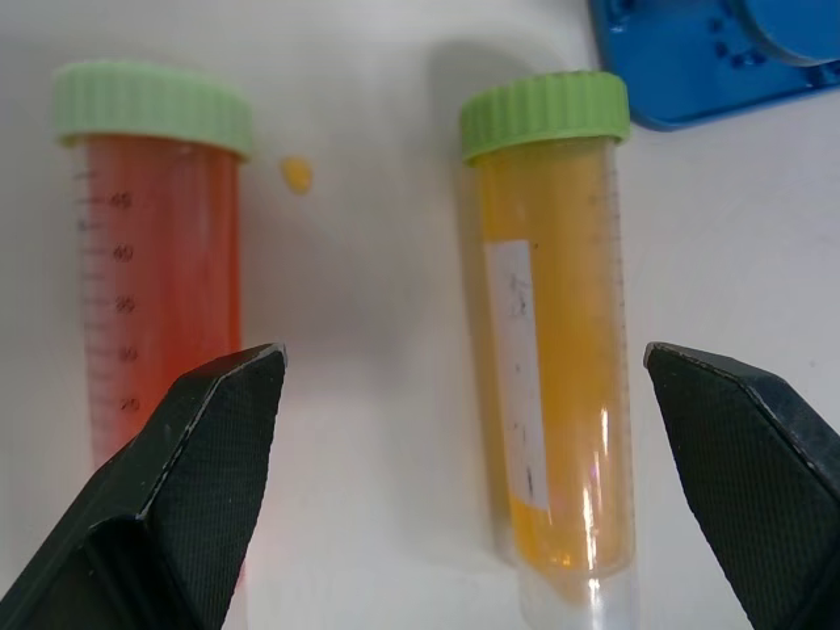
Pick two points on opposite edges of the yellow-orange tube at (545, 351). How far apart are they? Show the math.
Real size ≈ 3.6 cm
Opposite edges: (476, 352), (624, 350)
Size in pixels = √((624 − 476)² + (352 − 350)²) = 148 px
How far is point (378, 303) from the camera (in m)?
0.128
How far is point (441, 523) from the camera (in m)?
0.135
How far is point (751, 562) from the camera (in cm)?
7.0
